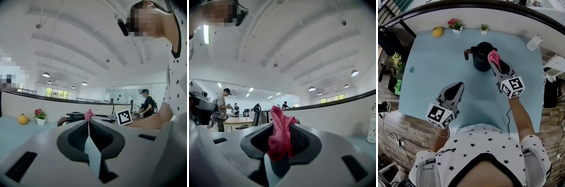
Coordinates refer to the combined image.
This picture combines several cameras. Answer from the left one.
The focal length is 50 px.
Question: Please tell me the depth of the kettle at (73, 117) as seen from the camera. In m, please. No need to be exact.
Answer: Its depth is about 0.26 m.

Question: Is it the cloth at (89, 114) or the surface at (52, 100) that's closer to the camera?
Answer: The cloth at (89, 114) is closer.

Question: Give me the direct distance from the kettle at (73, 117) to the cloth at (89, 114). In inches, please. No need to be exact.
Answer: The distance is about 3 in.

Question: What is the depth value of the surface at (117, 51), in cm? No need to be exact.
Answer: Approximately 246 cm.

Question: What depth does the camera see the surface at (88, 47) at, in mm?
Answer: 2511 mm, roughly.

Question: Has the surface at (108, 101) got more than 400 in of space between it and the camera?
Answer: No.

